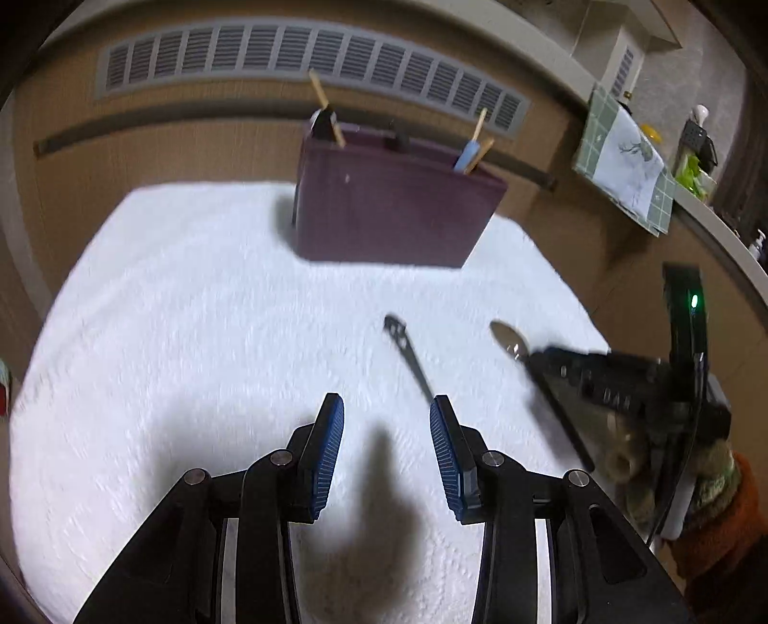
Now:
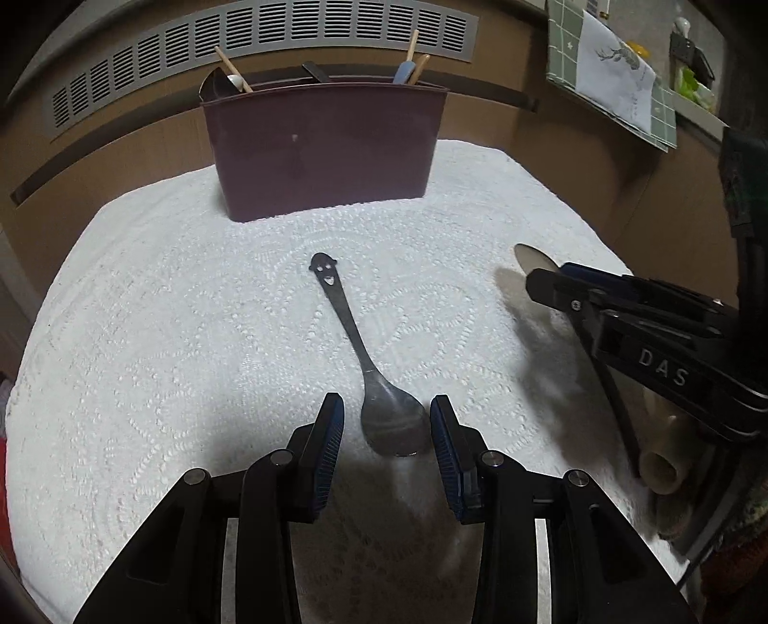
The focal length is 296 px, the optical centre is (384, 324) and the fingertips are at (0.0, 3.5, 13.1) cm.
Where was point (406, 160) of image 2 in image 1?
[459, 239]
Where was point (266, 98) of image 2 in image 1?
[361, 158]
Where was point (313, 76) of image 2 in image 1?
[396, 139]
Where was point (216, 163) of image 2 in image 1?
[299, 202]
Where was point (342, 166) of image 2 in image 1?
[410, 235]
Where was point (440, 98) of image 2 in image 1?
[501, 192]
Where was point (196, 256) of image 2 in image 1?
[266, 289]
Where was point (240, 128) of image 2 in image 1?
[332, 178]
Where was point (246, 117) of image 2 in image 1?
[338, 170]
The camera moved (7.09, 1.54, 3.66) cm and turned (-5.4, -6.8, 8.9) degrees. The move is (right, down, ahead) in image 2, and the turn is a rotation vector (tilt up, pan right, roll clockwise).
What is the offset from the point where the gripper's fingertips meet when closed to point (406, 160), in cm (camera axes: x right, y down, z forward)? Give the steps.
In image 1: (459, 239)
Lens distortion: significant, but it mostly cancels in the depth
Corrected for the turn = (459, 239) rotated by (5.4, 6.8, -8.9) degrees = (483, 190)
Shift in x = 483 - 406 = 77 px
Pixels from centre = 483 - 384 = 99 px
Depth = (focal length * move right - pixels from centre * move ahead) / shift = (296 * 7.09 - 99 * 3.66) / 77 = (2098.64 - 362.34) / 77 = 1736.3 / 77 = 22.5 cm
Right of the camera ≈ 1.9 cm
Down from the camera ≈ -14.0 cm
From the fingertips = (right, down, depth) - fingertips = (1.9, -14.0, 22.5) - (0.0, 3.5, 13.1) = (1.9, -17.5, 9.4) cm
Between the fingers? no
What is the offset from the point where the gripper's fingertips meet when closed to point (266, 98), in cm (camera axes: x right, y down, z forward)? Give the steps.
In image 1: (361, 158)
Lens distortion: too large to triangulate
Depth by eye ≈ 14.0 cm
Right of the camera ≈ -7.8 cm
Down from the camera ≈ -14.9 cm
From the fingertips = (right, down, depth) - fingertips = (-7.8, -14.9, 14.0) - (0.0, 3.5, 13.1) = (-7.8, -18.4, 0.9) cm
Between the fingers? no
